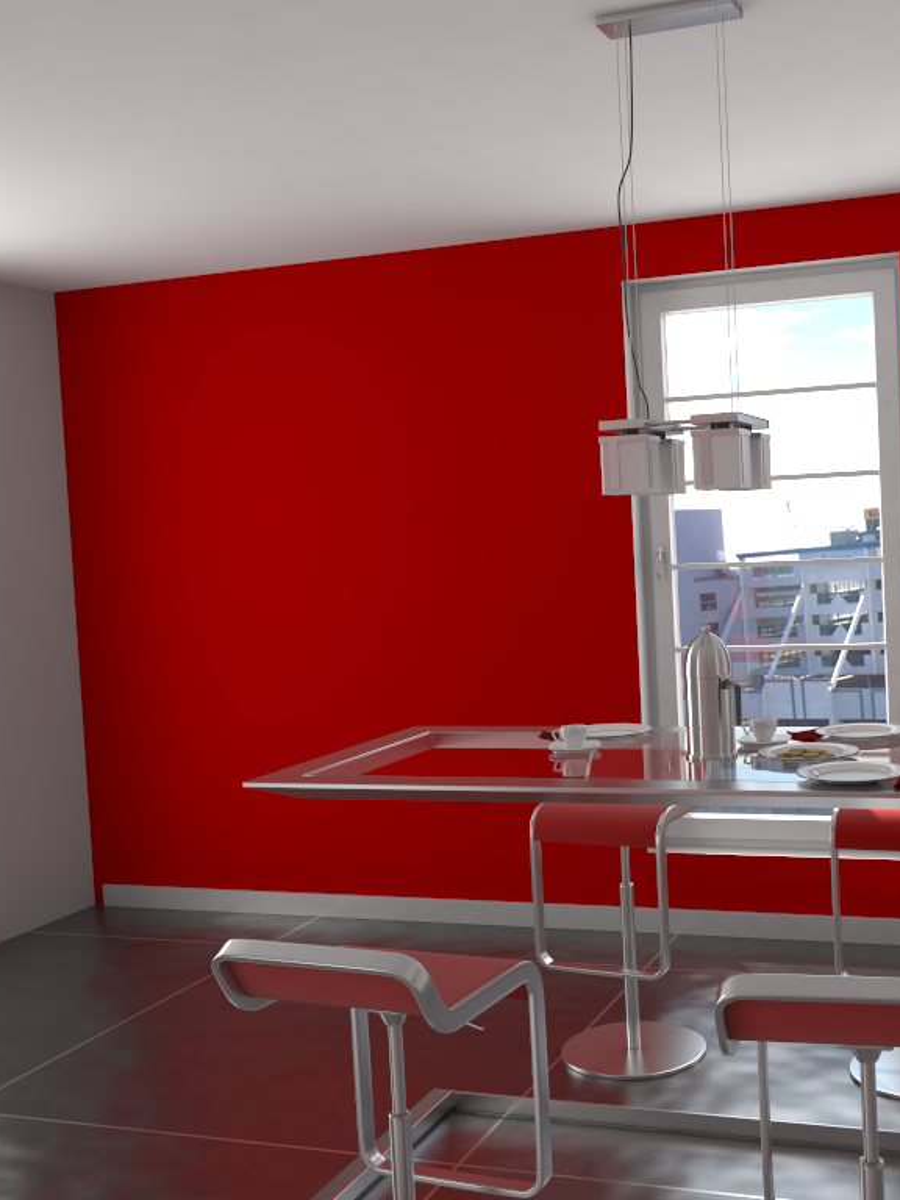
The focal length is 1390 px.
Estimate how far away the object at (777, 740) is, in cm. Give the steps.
Opposite edges: (736, 741), (791, 737)
Actual size ≈ 12.6 cm
Size in pixels = sqrt((791 - 736)^2 + (741 - 737)^2) = 55 px
Depth = focal length * actual size / size in pixels = 1390 * 12.6 / 55 = 318.4 cm
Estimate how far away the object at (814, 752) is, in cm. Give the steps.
Opposite edges: (758, 751), (858, 750)
Actual size ≈ 21.2 cm
Size in pixels = sqrt((858 - 758)^2 + (751 - 750)^2) = 100 px
Depth = focal length * actual size / size in pixels = 1390 * 21.2 / 100 = 294.7 cm
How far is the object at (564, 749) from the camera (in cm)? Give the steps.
Opposite edges: (548, 747), (600, 746)
Actual size ≈ 11.8 cm
Size in pixels = sqrt((600 - 548)^2 + (747 - 746)^2) = 52 px
Depth = focal length * actual size / size in pixels = 1390 * 11.8 / 52 = 315.4 cm
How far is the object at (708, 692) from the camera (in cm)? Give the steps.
Opposite edges: (708, 624), (708, 759)
Actual size ≈ 29.1 cm
Size in pixels = 759 - 624 = 135 px
Depth = focal length * actual size / size in pixels = 1390 * 29.1 / 135 = 299.6 cm
